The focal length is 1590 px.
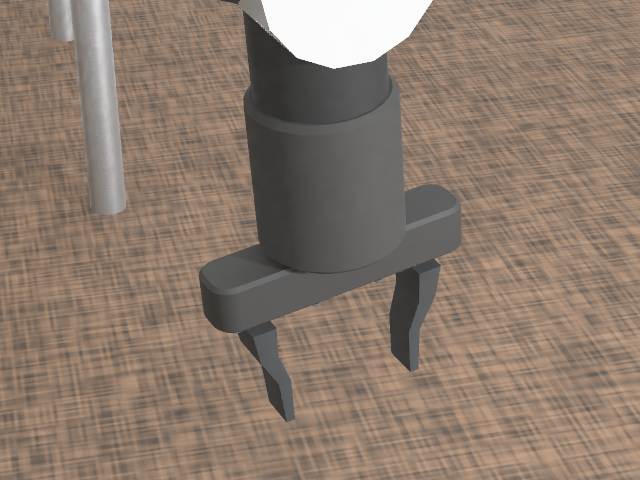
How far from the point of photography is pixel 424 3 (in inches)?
25.82

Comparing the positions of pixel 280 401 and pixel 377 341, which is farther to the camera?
pixel 377 341

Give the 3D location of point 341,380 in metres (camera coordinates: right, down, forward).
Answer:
(0.014, 0.090, 1.021)

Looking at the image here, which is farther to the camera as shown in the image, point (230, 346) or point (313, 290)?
point (230, 346)

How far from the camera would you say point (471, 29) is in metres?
1.565

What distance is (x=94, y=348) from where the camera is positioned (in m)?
1.061

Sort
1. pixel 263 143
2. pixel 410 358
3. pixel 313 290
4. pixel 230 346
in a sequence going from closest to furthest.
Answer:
pixel 263 143
pixel 313 290
pixel 410 358
pixel 230 346

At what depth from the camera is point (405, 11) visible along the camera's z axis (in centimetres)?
65.4

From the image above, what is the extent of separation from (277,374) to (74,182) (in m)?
0.557

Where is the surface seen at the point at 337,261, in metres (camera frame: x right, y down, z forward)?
(0.008, 0.010, 0.721)

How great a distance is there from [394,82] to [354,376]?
350mm

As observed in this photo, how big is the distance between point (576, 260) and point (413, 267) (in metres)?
0.397

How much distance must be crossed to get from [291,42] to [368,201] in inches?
3.90

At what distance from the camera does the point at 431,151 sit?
4.331ft

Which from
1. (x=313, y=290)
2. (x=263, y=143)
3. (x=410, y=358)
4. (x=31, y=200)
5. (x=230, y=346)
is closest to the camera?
(x=263, y=143)

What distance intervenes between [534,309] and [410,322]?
31.6cm

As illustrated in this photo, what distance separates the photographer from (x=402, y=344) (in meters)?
0.808

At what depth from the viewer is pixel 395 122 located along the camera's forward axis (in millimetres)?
704

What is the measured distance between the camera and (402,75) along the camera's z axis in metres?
1.465

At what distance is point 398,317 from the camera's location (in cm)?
80.4

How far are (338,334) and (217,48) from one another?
0.537 meters

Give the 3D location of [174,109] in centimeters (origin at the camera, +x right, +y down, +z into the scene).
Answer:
(-12.8, -11.5, 140.7)

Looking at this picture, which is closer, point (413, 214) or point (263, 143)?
point (263, 143)
